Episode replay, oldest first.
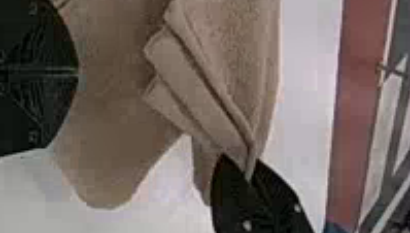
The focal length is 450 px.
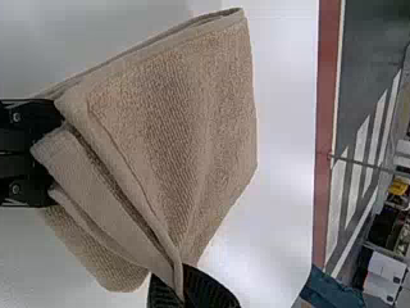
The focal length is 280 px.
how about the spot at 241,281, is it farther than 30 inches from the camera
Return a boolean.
false

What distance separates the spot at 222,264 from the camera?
16.0 inches

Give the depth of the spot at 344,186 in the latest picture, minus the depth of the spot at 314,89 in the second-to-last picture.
152.0 inches

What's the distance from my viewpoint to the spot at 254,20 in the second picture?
12.1 inches

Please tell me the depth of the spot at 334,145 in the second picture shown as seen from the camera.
140.6 inches

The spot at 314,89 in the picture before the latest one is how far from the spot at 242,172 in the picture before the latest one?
13.3 inches

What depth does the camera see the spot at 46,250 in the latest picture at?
8.0 inches

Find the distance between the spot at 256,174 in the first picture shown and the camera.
12.0 inches

